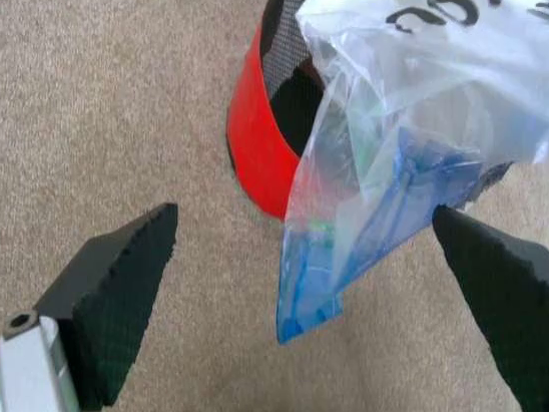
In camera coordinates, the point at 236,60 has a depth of 19.2in.
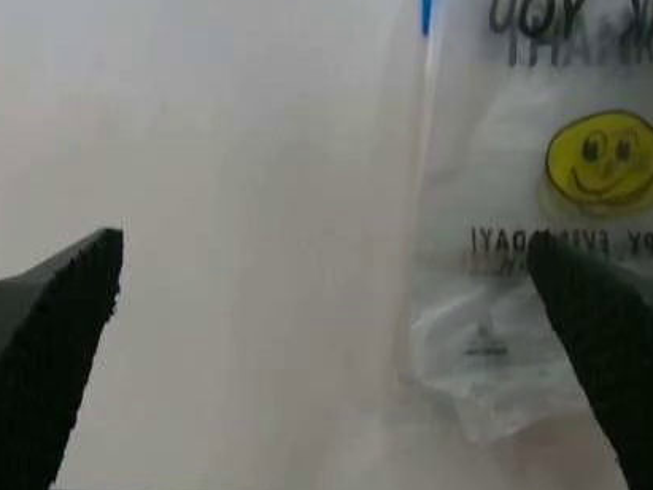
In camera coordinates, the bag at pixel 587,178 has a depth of 17.9in.
